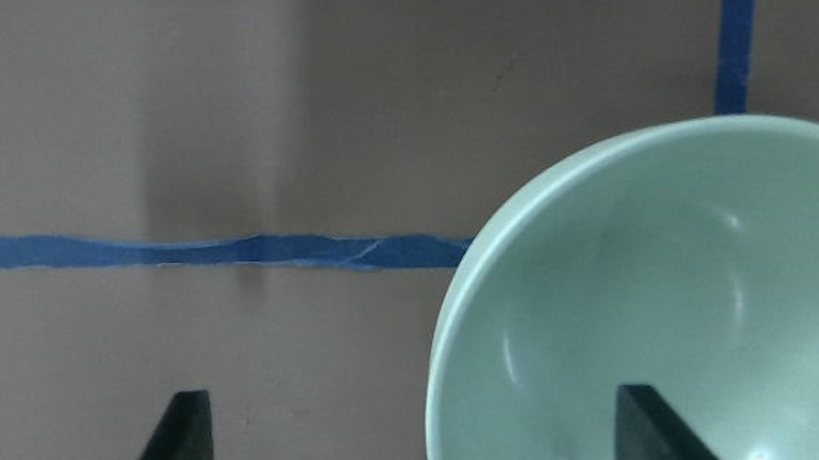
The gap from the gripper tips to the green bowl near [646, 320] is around 0.085 m.
